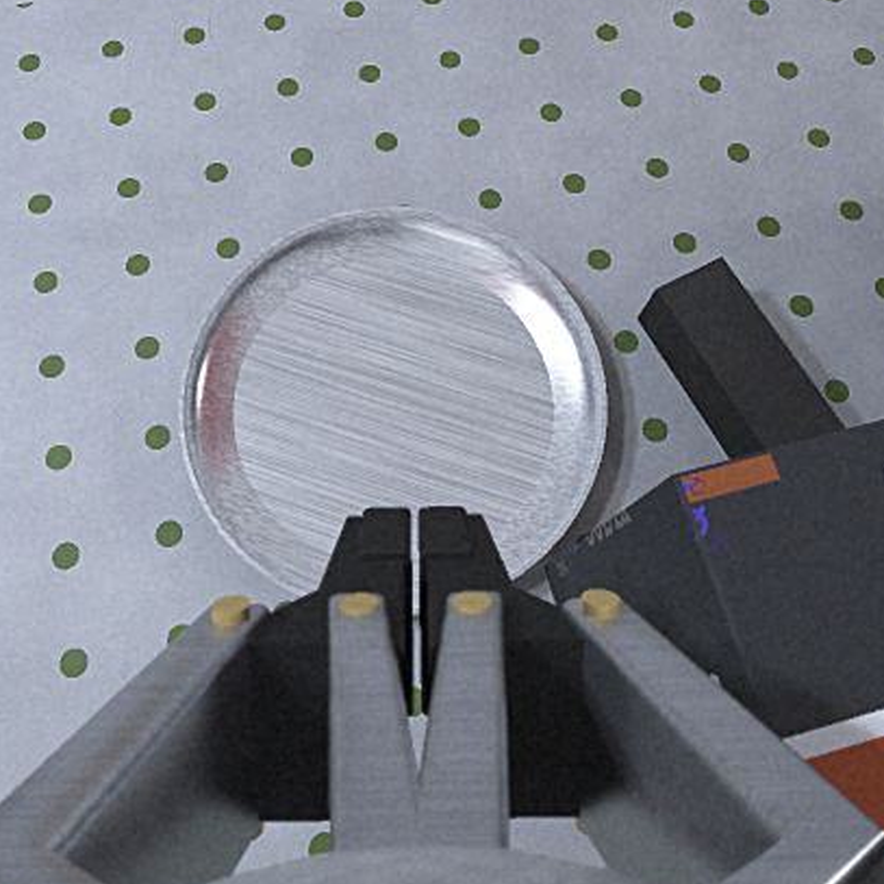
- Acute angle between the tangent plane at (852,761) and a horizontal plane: 0°
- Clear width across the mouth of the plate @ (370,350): 13.8 centimetres
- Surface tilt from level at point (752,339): 0°
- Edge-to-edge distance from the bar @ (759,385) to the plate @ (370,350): 2.3 centimetres
